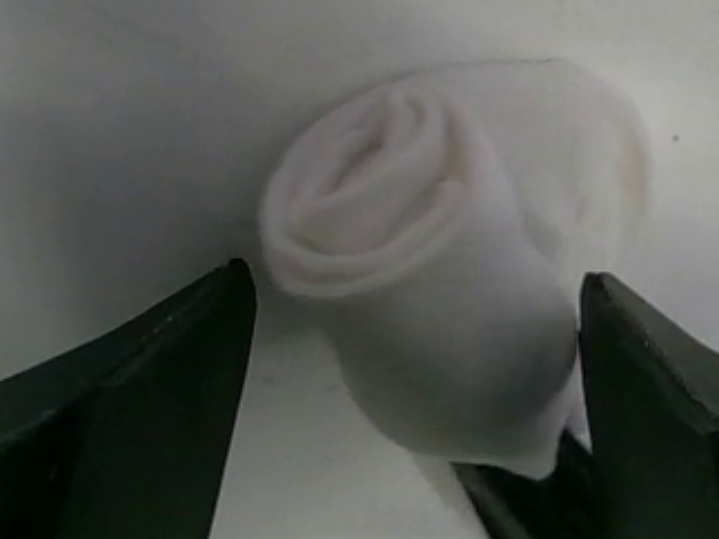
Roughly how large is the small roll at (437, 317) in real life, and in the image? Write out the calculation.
Actual size ≈ 7.0 cm
Edges: (331, 113), (518, 473)
Size in the image = √((518 - 331)² + (473 - 113)²) = 406 px
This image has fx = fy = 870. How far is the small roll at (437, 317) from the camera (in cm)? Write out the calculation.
Distance from the camera = focal length · actual size / size in the image = 870 · 7.0 / 406 = 15.0 cm
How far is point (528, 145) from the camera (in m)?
0.164
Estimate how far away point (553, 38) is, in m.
0.158
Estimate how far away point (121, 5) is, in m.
0.121
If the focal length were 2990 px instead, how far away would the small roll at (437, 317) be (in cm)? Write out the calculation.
Distance from the camera = focal length · actual size / size in the image = 2990 · 7.0 / 406 = 51.6 cm
